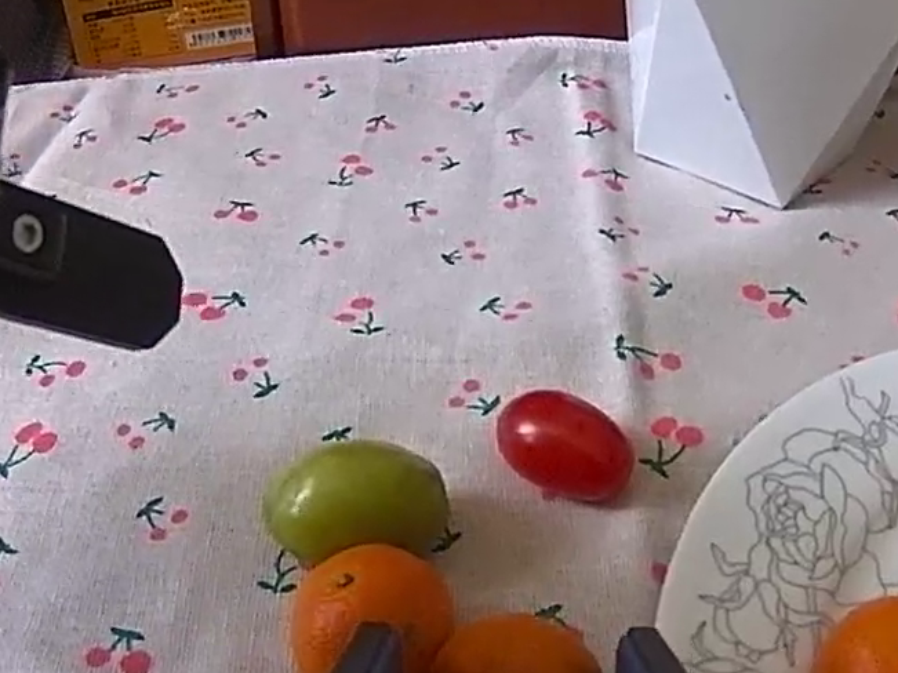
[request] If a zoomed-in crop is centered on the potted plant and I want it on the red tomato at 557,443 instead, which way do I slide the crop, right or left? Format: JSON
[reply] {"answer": "left"}
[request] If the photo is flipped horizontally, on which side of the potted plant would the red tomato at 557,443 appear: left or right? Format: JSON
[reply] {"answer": "right"}
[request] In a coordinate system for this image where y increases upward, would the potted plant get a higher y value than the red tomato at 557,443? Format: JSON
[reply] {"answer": "yes"}
